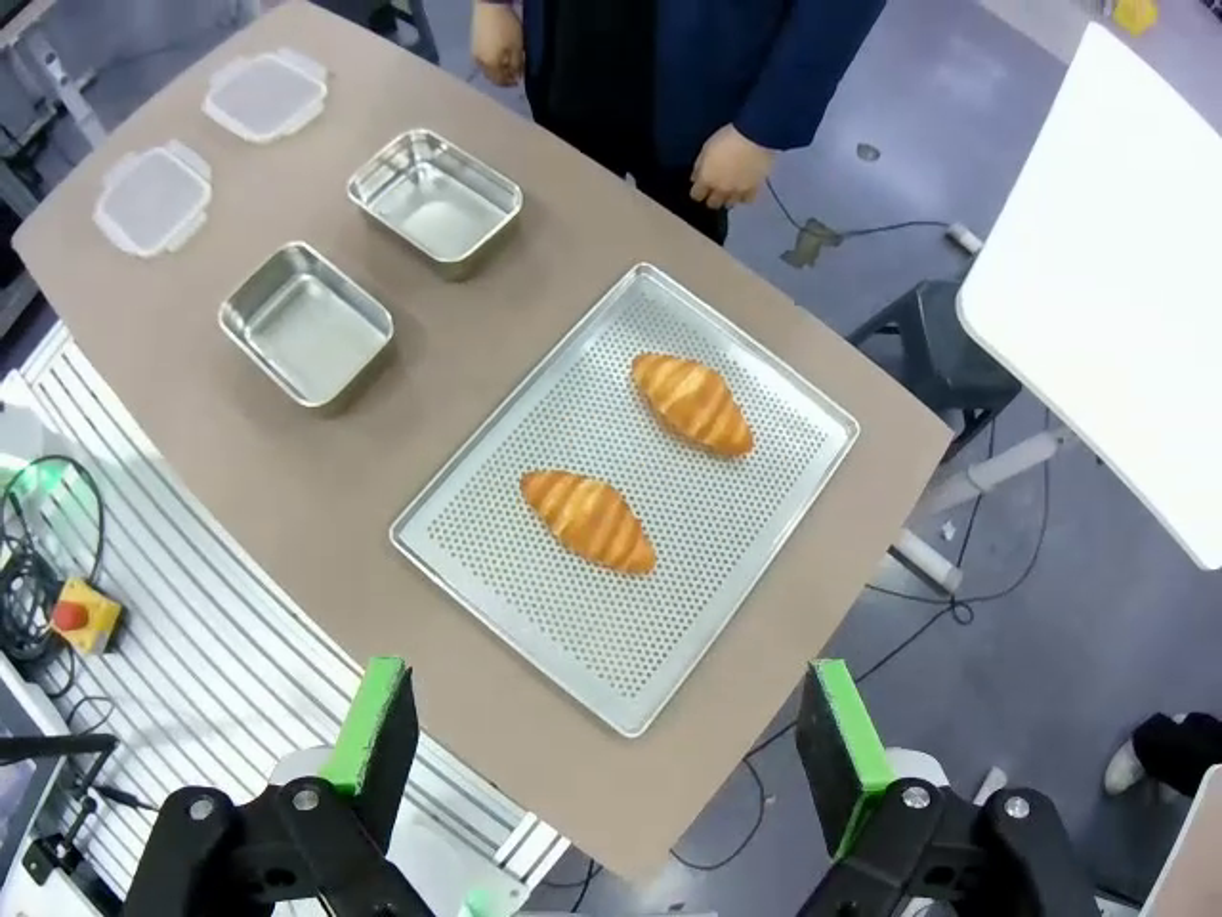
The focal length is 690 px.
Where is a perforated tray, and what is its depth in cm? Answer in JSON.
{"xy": [617, 639], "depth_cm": 64.1}
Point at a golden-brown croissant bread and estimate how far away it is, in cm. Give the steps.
Pixel: (592, 520)
Edges: (542, 470), (644, 572)
Span in the image = √((644 − 542)² + (572 − 470)²) = 144 px
Real span ≈ 13.6 cm
Depth = focal length × real span / span in the image = 690 × 13.6 / 144 = 65.2 cm
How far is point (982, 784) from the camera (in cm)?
144.1
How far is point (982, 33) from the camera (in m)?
2.299
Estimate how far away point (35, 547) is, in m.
0.728
